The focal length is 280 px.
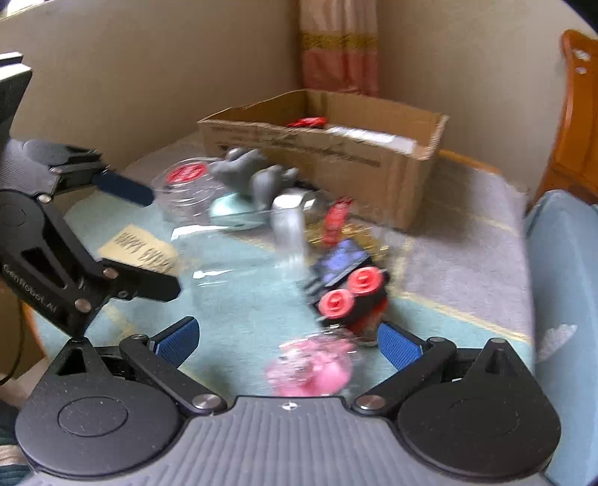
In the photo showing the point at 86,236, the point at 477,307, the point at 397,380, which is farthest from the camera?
the point at 86,236

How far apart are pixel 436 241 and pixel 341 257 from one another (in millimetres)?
123

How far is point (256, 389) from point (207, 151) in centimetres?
27.4

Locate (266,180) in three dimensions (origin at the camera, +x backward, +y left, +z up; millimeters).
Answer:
(-224, 19, 63)

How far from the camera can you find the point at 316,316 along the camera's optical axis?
0.188 m

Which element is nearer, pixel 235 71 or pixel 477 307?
pixel 477 307

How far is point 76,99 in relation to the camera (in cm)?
30.8

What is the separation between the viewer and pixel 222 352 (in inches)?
6.64

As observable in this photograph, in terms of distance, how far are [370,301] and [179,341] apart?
0.106m

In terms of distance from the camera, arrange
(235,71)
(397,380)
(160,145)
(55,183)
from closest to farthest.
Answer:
(397,380) < (55,183) < (160,145) < (235,71)

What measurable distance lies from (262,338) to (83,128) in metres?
0.470

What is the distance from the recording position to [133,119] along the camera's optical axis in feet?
1.403

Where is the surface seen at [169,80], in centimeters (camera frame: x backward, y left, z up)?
(-45.1, 24.7, 36.4)

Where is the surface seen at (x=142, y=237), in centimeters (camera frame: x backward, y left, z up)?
(-26.1, 15.3, 2.0)

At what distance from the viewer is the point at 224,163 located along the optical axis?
235 millimetres

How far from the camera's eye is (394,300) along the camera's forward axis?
0.634 feet

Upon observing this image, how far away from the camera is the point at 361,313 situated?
15.8 cm

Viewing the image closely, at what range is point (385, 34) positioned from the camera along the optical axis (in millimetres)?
761

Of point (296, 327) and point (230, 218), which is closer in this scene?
point (296, 327)

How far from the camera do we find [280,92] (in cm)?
76.4

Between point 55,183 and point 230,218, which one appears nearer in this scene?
point 55,183

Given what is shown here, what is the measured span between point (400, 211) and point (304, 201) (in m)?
0.086

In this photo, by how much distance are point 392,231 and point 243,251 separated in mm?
138
